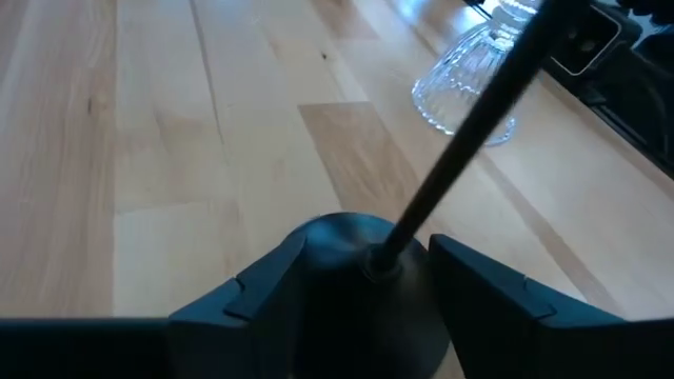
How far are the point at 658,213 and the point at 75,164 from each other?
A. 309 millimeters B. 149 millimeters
A
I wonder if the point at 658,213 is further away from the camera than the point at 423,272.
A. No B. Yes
B
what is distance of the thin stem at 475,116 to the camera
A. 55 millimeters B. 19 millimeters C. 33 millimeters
A
